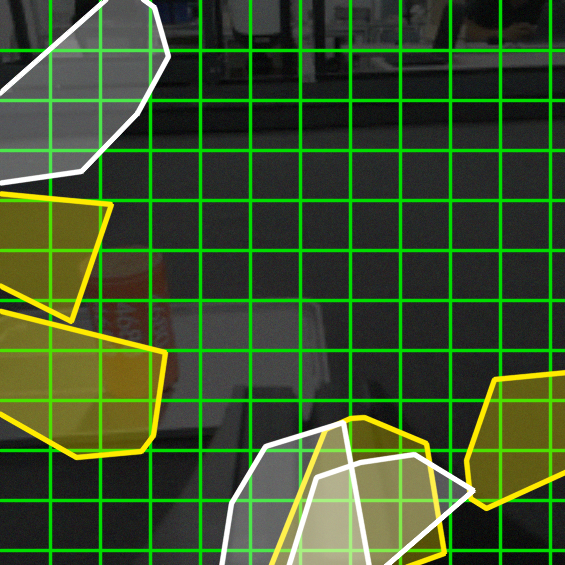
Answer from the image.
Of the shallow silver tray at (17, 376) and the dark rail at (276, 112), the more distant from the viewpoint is the dark rail.
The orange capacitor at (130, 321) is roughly 4 cm across.
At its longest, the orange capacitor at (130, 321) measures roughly 9 cm.
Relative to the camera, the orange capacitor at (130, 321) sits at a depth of 32 cm.
